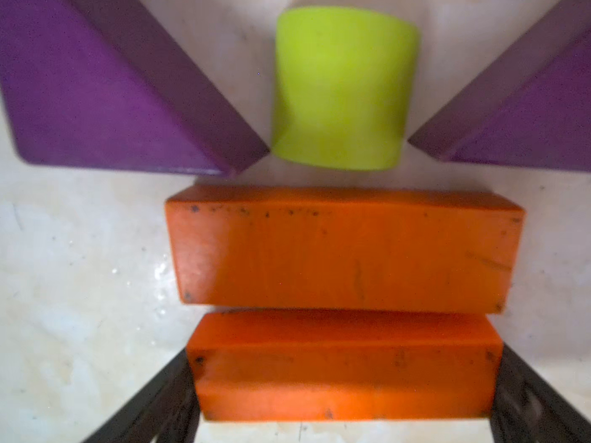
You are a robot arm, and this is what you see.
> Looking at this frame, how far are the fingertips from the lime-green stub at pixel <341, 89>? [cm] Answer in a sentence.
Right now, the lime-green stub at pixel <341, 89> is 8.0 centimeters from the gripper tips.
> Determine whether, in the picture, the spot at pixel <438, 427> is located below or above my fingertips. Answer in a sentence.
In the picture, the spot at pixel <438, 427> is below the fingertips.
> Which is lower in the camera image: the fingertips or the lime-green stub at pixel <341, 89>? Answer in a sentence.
In the camera image, the fingertips appear lower than the lime-green stub at pixel <341, 89>.
